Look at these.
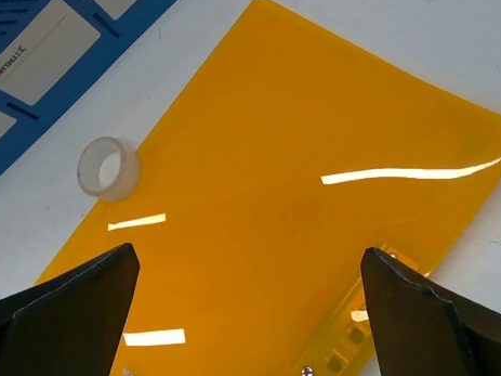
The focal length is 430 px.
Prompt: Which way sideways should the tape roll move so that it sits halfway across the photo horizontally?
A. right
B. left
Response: A. right

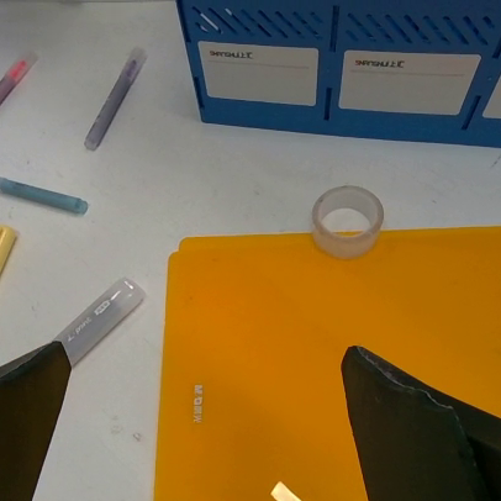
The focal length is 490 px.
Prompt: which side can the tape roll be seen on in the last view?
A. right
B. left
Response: A. right

